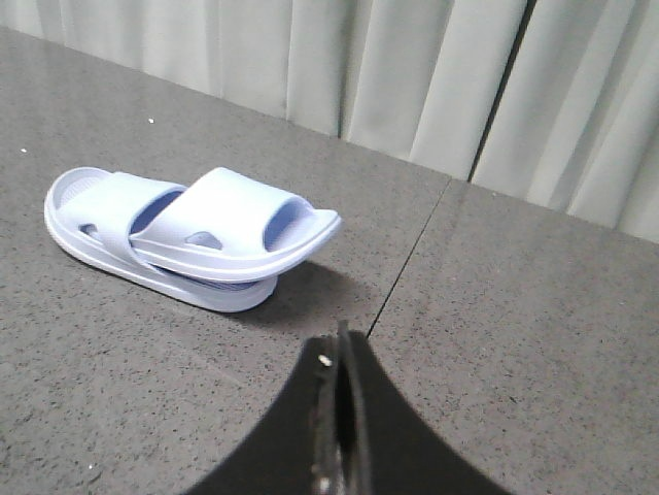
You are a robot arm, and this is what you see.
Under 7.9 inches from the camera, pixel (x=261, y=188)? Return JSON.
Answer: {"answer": false}
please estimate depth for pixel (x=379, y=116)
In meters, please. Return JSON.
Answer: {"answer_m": 0.717}
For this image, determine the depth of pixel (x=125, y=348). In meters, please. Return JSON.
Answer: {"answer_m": 0.383}
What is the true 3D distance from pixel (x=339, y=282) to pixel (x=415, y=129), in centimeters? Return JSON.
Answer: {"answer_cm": 31.8}
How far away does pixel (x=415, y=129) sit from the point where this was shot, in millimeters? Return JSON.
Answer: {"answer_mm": 712}
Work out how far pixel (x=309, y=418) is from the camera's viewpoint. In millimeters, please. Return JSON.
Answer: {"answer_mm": 79}
